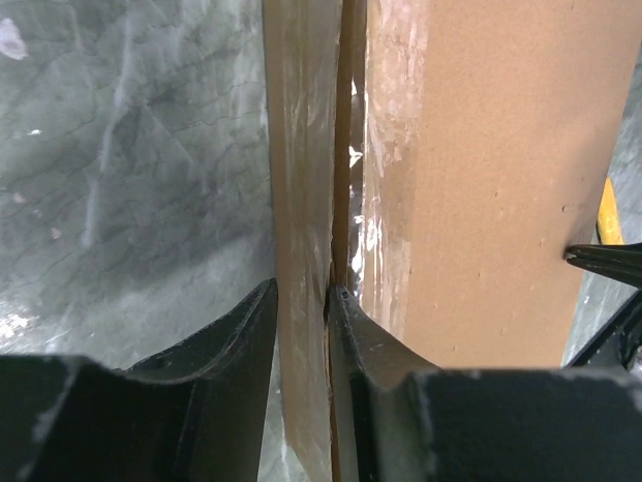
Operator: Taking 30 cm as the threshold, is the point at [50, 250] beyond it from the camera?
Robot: No
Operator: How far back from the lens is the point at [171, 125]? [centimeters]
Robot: 15.3 cm
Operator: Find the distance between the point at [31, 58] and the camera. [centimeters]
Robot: 12.4 cm
